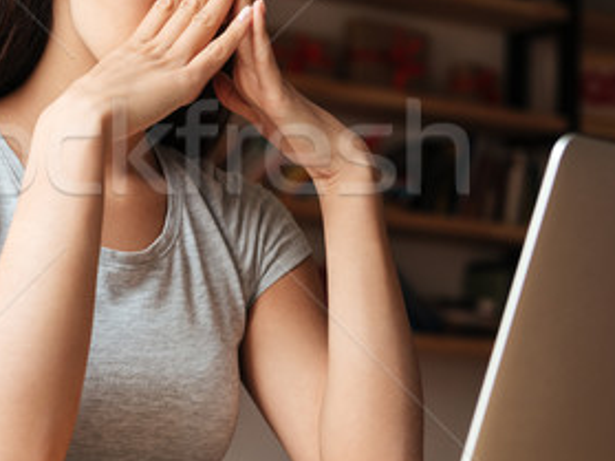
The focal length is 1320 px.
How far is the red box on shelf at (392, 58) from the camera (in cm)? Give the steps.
Endpoints: (343, 53), (430, 53)
Real size ~ 28.8 cm
Apparent size = 430 - 343 = 87 px
Distance = focal length * real size / apparent size = 1320 * 28.8 / 87 = 437.0 cm
